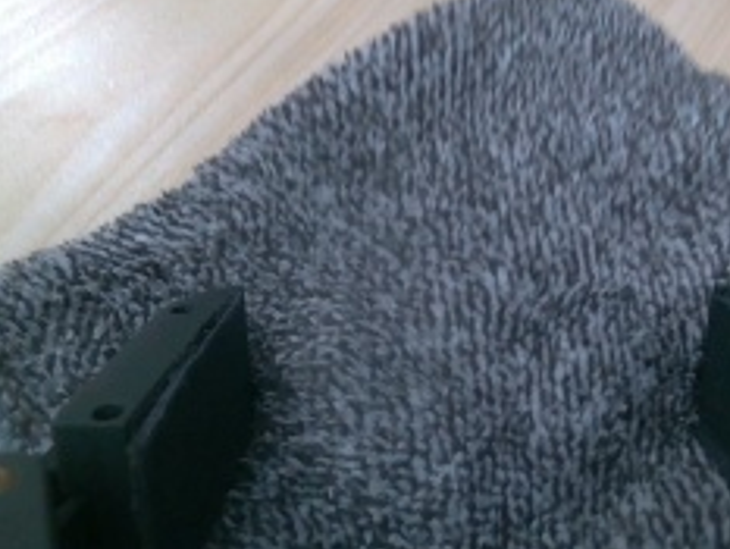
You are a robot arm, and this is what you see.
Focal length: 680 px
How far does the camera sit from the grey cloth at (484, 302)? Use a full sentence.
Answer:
The z-distance from the camera to the grey cloth at (484, 302) is 3.7in.
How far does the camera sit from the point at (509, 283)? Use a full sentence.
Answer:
The z-distance from the camera to the point at (509, 283) is 3.7in.
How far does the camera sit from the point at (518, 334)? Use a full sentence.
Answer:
The z-distance from the camera to the point at (518, 334) is 3.6in.
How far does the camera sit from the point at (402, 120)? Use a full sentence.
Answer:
The z-distance from the camera to the point at (402, 120) is 4.3in.
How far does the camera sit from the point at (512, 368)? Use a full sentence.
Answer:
The z-distance from the camera to the point at (512, 368) is 3.5in.
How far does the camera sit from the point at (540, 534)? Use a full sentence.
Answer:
The z-distance from the camera to the point at (540, 534) is 3.2in.
